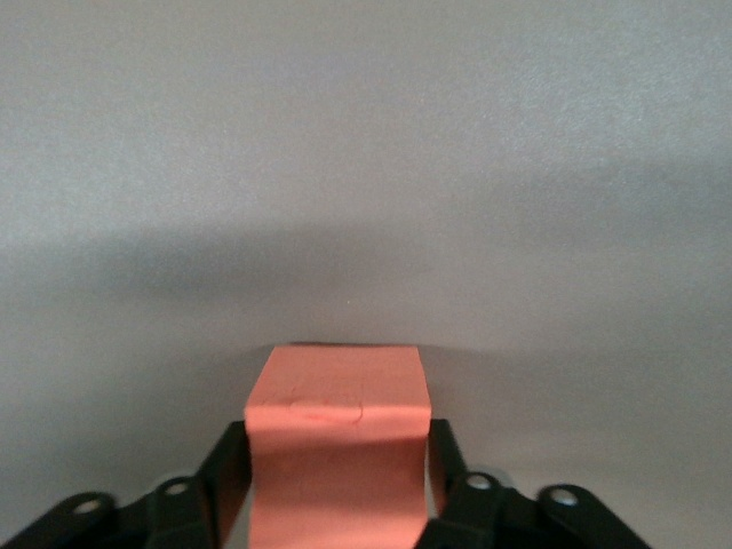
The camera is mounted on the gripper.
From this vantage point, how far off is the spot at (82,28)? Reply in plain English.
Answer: It's 17.1 centimetres away.
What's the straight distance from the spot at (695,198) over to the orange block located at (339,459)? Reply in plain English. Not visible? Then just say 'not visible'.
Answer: Around 16.8 centimetres, point to point.
